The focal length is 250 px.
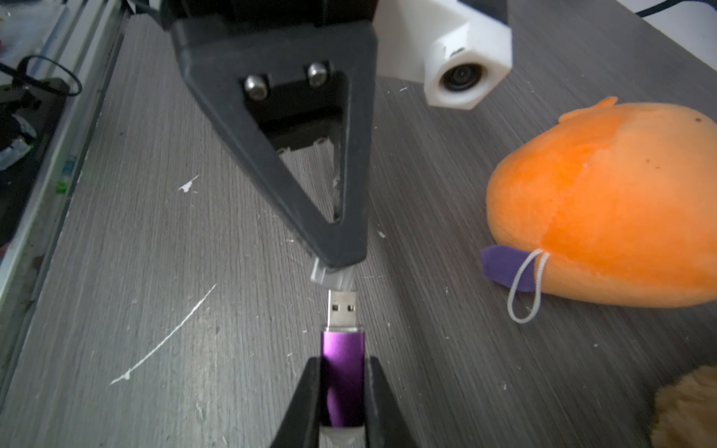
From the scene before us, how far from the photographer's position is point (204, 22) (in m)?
0.078

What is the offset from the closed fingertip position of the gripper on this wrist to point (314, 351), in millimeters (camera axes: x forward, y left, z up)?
(69, 21, -26)

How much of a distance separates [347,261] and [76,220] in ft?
0.856

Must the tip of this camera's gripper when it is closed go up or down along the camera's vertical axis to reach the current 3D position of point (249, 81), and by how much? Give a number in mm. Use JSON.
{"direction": "up", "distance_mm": 93}

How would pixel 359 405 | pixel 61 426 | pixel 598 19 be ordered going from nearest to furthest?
pixel 359 405 → pixel 61 426 → pixel 598 19

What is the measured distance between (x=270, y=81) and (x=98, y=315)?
0.674 feet

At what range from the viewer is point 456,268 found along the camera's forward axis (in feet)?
0.621

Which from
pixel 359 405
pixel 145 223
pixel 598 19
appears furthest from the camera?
pixel 598 19

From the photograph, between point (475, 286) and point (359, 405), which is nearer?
point (359, 405)

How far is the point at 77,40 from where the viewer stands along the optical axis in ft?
1.082

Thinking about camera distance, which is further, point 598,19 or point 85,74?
point 598,19

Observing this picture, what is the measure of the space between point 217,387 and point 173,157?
199mm

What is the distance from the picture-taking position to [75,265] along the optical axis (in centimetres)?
19.5

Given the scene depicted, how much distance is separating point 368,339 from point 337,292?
84mm

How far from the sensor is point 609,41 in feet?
1.077

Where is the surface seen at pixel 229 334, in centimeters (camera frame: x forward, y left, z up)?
(17.0, 7.8, -6.9)

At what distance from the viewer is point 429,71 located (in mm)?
117

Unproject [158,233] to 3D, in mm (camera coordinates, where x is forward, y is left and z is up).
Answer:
(206, 154, -6)

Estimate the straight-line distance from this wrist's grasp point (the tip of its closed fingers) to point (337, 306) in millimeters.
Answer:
22

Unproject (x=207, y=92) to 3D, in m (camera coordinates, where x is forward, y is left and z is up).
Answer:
(0.076, 0.042, 0.038)

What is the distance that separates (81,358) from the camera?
0.165m

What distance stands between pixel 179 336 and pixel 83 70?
0.345 m

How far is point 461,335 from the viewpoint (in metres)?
0.168

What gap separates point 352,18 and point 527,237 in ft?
0.445

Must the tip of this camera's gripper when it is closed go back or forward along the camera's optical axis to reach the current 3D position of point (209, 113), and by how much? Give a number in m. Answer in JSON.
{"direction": "back", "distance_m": 0.017}

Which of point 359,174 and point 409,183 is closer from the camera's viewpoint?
point 359,174

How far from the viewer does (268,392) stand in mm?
155
